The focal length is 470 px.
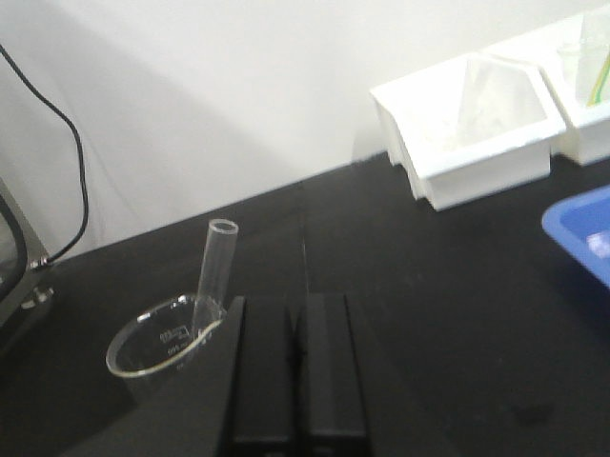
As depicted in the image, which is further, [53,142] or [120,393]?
[53,142]

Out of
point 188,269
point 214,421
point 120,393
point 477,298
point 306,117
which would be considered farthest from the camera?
point 306,117

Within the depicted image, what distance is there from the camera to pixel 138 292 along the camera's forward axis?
609 millimetres

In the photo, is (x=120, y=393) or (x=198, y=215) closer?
(x=120, y=393)

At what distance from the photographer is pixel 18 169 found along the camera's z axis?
79.2cm

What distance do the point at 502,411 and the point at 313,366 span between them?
0.259m

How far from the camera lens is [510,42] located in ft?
2.197

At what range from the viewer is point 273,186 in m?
0.812

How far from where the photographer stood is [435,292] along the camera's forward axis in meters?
0.409

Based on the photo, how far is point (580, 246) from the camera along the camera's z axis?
34.8 cm

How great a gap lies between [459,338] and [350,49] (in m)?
0.510

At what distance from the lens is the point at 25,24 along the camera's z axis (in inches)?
28.01

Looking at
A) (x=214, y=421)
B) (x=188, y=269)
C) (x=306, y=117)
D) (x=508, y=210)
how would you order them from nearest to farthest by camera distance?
1. (x=214, y=421)
2. (x=508, y=210)
3. (x=188, y=269)
4. (x=306, y=117)

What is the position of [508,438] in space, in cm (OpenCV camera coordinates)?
(12.0, 13.4, 27.6)

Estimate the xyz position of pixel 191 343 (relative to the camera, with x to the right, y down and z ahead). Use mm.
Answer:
(-78, 98, 343)

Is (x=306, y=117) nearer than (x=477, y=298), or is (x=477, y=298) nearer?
(x=477, y=298)

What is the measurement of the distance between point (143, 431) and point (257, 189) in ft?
2.473

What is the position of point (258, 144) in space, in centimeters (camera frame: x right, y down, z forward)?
(-6.7, -10.6, 78.7)

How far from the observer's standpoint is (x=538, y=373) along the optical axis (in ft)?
1.008

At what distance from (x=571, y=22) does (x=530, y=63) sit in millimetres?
201

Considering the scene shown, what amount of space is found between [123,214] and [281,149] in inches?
11.89

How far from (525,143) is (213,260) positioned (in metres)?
0.352

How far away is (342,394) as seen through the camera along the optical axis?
0.255 feet
